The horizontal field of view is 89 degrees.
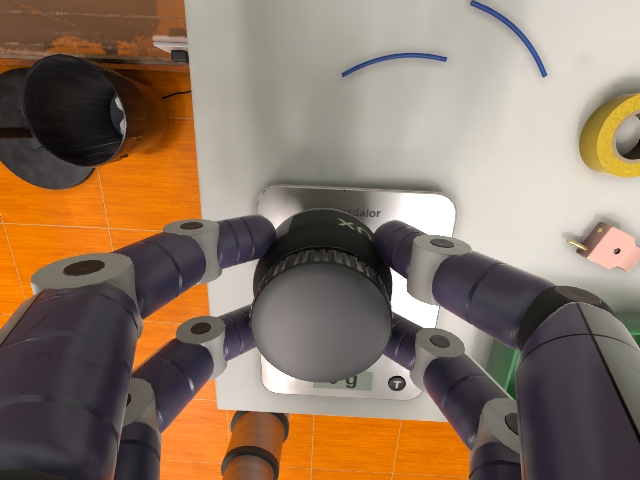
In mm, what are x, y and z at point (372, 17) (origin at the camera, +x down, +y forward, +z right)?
(-166, 243, 39)

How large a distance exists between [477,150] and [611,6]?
0.129 metres

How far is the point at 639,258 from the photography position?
0.283m

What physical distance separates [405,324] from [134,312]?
5.63 inches

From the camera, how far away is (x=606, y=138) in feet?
0.815

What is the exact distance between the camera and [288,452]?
1.522m

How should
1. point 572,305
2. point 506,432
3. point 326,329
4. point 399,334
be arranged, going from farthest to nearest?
point 399,334 > point 326,329 > point 506,432 > point 572,305

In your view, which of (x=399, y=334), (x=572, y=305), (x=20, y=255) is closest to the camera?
(x=572, y=305)

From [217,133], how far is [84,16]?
0.482 m

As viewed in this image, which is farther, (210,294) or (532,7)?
(210,294)

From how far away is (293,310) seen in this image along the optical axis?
15.4cm

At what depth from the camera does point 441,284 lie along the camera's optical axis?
136 millimetres

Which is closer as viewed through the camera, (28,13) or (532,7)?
(532,7)

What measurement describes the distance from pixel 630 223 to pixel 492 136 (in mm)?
152

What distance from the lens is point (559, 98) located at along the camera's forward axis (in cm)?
25.7

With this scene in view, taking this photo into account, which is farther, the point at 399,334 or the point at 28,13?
the point at 28,13

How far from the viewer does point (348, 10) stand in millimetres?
242

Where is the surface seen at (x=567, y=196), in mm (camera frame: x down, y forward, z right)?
(-38, 282, 215)

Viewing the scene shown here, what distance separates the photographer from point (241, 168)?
282 mm

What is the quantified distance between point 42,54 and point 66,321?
3.903 feet

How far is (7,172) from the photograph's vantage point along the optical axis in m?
1.122

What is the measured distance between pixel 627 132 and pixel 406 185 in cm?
18.0

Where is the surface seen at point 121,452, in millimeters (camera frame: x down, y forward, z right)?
(72, 110, -67)
